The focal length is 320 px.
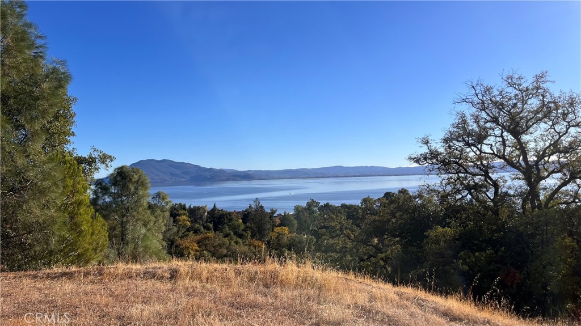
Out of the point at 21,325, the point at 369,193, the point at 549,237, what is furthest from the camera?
the point at 369,193

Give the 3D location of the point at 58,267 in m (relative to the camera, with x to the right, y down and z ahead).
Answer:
(-4.93, 2.23, 6.78)

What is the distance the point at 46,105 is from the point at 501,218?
13.0 m

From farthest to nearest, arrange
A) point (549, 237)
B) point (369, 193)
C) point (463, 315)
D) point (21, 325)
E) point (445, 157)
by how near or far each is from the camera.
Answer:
1. point (369, 193)
2. point (445, 157)
3. point (549, 237)
4. point (463, 315)
5. point (21, 325)

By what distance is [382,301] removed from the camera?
14.9 feet

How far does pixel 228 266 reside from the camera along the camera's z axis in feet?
21.0

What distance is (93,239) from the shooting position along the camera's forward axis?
33.9ft

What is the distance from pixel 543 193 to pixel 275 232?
1073 inches

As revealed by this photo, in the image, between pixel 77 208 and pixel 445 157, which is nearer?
pixel 77 208

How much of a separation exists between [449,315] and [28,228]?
6.85 m

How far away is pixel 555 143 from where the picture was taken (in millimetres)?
11398

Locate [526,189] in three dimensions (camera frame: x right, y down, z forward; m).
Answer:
(8.75, 0.99, 11.82)

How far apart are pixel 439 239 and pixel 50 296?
10.8m

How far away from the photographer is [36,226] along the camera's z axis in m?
5.50

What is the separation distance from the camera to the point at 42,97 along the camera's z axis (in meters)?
4.92

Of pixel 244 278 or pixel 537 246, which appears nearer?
pixel 244 278

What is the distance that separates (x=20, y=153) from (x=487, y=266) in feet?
37.2

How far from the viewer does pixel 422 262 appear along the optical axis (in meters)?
11.8

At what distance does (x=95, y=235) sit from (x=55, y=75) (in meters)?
7.26

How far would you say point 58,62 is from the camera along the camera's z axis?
547 cm

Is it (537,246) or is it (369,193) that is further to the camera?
(369,193)

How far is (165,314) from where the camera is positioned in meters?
3.66

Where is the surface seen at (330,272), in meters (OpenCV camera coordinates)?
(0.78, 2.14, 6.23)
